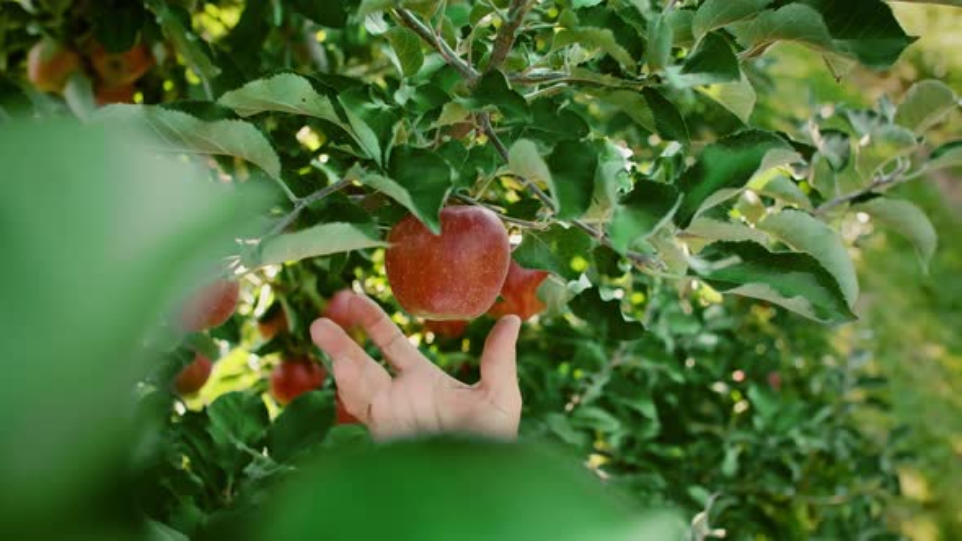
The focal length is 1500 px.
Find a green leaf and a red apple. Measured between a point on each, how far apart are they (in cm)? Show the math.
Green leaf: at (201, 134), depth ≈ 84.1 cm
Red apple: at (449, 264), depth ≈ 93.9 cm
Difference across the image ≈ 15.5 cm
Depth difference = 93.9 − 84.1 = 9.8 cm
Distance = √(difference across the image² + depth difference²) = √(15.5² + 9.8²) = 18.3 cm
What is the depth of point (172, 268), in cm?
45.2
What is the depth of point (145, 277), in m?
0.45
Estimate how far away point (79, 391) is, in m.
0.45
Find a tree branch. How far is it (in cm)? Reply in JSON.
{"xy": [486, 118], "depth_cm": 90.9}
